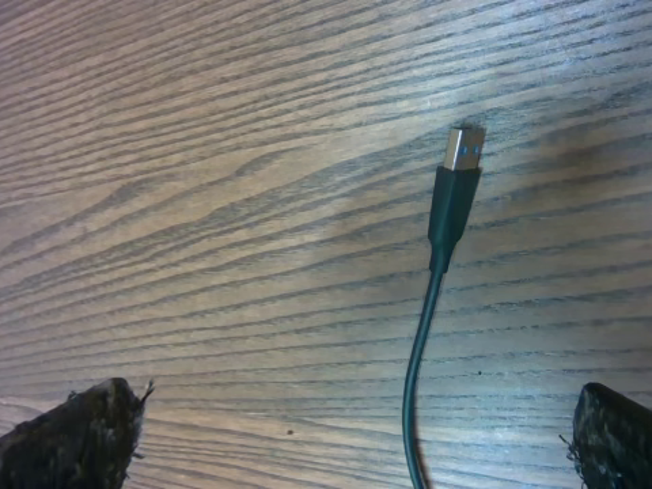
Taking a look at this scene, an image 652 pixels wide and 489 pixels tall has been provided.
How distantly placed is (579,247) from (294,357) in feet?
0.405

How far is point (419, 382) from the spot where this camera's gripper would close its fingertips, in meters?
0.087

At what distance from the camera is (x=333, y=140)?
0.162 meters

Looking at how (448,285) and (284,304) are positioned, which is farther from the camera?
(284,304)

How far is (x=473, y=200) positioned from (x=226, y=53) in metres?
0.108

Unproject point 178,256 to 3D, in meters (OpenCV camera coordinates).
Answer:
(-0.067, 0.005, 0.209)

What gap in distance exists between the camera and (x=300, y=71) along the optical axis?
16.0 cm

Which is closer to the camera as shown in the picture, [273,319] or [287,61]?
[287,61]

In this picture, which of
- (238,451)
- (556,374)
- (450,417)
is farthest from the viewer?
(238,451)

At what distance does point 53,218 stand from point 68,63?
0.079 metres

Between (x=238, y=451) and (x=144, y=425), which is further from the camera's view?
(x=144, y=425)

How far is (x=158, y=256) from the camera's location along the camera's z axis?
0.214 meters

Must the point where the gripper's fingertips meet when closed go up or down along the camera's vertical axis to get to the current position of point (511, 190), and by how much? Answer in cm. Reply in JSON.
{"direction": "up", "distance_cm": 5.2}

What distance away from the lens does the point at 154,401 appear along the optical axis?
0.803 feet

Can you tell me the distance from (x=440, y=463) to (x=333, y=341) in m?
0.068

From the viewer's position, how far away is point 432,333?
0.165 m

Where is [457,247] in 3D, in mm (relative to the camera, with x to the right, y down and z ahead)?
(47, 1, 153)

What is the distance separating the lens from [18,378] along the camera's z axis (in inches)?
11.57

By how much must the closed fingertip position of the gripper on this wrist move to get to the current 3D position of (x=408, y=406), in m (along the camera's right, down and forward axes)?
(0.026, 0.032, 0.083)

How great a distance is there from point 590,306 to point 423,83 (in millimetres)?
92

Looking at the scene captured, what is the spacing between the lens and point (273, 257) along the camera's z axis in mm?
187

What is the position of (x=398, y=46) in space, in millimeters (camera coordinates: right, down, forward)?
(24, -65, 143)

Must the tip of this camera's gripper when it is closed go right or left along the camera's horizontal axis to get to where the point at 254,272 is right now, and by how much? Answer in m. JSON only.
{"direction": "left", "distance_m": 0.038}

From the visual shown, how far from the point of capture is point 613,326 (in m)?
0.137

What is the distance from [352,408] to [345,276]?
61 millimetres

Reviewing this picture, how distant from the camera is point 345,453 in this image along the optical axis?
0.199 meters

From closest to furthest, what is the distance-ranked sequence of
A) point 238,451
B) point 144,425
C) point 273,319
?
1. point 273,319
2. point 238,451
3. point 144,425
